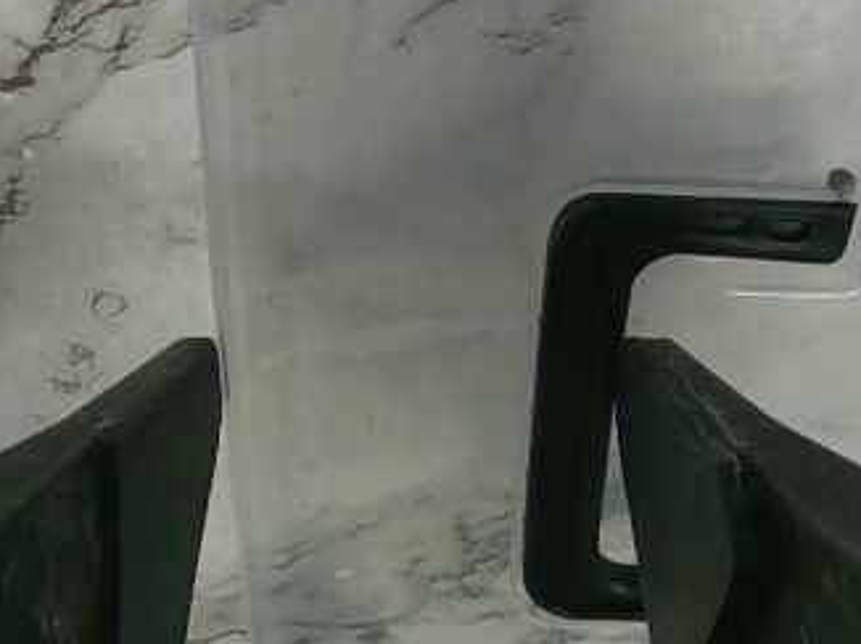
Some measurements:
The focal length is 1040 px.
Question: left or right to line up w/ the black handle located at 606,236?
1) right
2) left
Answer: 1)

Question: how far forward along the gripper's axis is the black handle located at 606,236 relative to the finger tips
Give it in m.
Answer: 0.019 m

